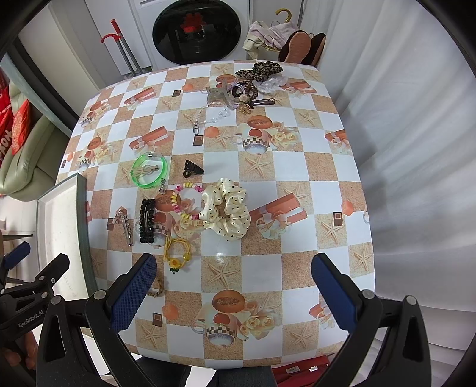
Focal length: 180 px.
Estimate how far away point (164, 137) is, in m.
0.361
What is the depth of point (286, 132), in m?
0.355
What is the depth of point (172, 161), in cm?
34.3
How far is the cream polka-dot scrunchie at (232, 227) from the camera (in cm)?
29.3
